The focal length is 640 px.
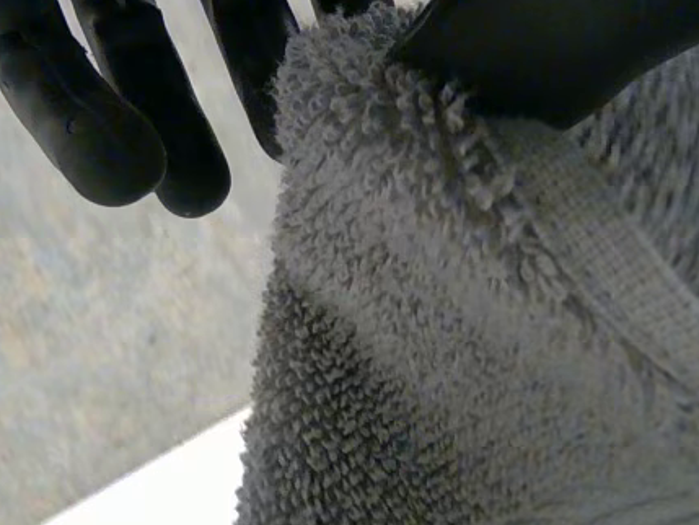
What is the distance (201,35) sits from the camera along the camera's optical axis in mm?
570

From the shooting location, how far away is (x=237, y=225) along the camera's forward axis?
0.600 m

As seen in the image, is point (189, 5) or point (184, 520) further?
point (189, 5)

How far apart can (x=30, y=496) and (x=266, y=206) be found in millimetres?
332

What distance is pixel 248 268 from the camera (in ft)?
1.992

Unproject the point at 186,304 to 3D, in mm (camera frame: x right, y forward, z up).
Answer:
(-152, 589, -38)

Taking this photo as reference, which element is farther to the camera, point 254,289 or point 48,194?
point 254,289

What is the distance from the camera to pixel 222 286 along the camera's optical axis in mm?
599

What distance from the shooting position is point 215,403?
606mm

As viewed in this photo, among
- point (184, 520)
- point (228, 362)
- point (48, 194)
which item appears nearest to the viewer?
point (184, 520)

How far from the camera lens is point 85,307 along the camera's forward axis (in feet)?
1.827

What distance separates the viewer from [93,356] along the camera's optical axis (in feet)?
1.847

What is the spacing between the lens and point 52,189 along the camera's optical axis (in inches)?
21.17

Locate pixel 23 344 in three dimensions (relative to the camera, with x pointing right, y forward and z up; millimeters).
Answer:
(-283, 541, -72)

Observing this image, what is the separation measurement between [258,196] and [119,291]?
15.4 cm

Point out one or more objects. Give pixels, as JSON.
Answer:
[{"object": "towel", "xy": [515, 359]}]

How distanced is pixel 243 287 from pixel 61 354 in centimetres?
17.3

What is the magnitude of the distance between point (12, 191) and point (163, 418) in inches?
9.61
